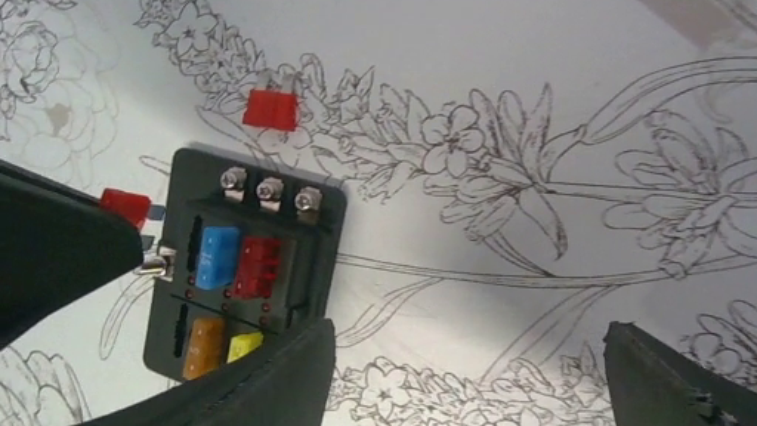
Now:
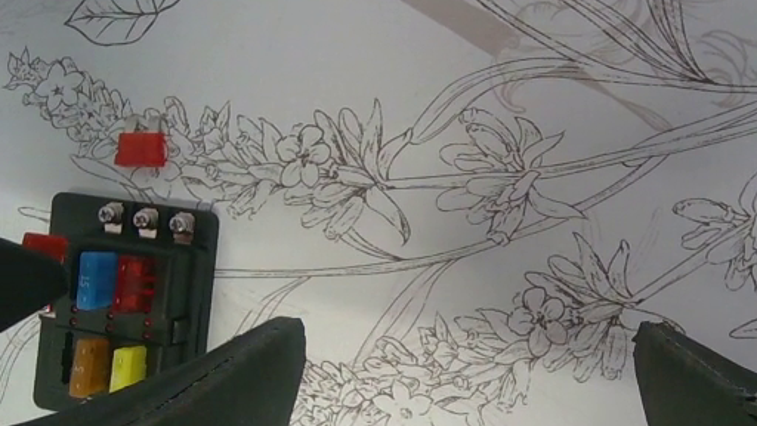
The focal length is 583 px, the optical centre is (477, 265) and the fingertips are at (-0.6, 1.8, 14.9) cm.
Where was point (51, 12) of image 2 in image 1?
out of view
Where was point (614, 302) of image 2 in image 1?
out of view
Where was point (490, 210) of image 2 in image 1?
[667, 236]
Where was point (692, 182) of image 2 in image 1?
out of view
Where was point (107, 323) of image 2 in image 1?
[224, 301]
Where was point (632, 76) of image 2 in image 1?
out of view
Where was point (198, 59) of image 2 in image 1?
[344, 14]
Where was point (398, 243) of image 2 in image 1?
[551, 256]
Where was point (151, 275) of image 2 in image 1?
[274, 258]
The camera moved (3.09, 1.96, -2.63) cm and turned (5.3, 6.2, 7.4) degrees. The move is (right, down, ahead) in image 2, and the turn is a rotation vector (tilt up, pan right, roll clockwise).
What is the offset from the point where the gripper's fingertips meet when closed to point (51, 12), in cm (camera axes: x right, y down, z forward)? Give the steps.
Match in image 1: out of view, so can't triangulate
Estimated depth ≈ 22.6 cm
Right of the camera ≈ -16.8 cm
Down from the camera ≈ -9.9 cm
From the fingertips = (right, down, depth) - fingertips = (-16.8, -9.9, 22.6) - (-0.6, 1.8, 14.9) = (-16.2, -11.7, 7.7) cm
Would the fingertips close on that exact spot? no
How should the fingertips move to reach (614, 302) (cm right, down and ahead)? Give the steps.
Match in image 1: out of view, so can't triangulate
Estimated depth ≈ 18.8 cm
Right of the camera = (x - centre x) * depth / focal length = (614 - 477) * 18.8 / 583 = 4.4 cm
Down from the camera = (y - centre y) * depth / focal length = (302 - 265) * 18.8 / 583 = 1.2 cm
From the fingertips = (right, down, depth) - fingertips = (4.4, 1.2, 18.8) - (-0.6, 1.8, 14.9) = (5.0, -0.6, 3.9) cm
Would the fingertips close on that exact spot? no
